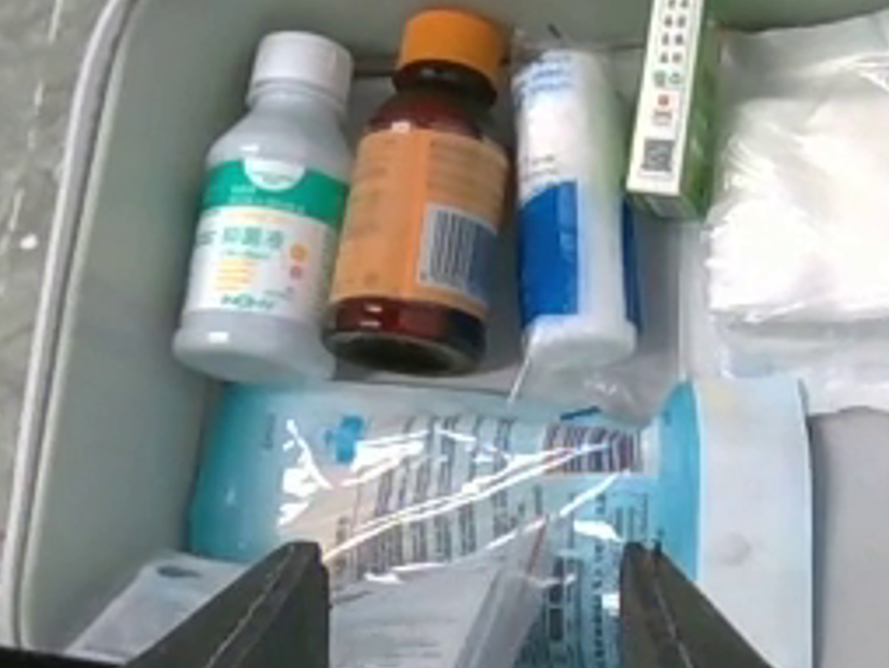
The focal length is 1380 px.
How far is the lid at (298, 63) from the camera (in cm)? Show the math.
Actual size ≈ 2.7 cm
Edge pixels: (258, 57), (351, 72)
Size in pixels = sqrt((351 - 258)^2 + (72 - 57)^2) = 94 px
Distance = focal length * actual size / size in pixels = 1380 * 2.7 / 94 = 39.6 cm
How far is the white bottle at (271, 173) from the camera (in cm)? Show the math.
Actual size ≈ 10.3 cm
Edge pixels: (250, 383), (286, 32)
Size in pixels = sqrt((286 - 250)^2 + (383 - 32)^2) = 353 px
Distance = focal length * actual size / size in pixels = 1380 * 10.3 / 353 = 40.3 cm
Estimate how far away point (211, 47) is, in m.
0.397
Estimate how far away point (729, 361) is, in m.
0.364
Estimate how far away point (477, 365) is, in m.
0.380
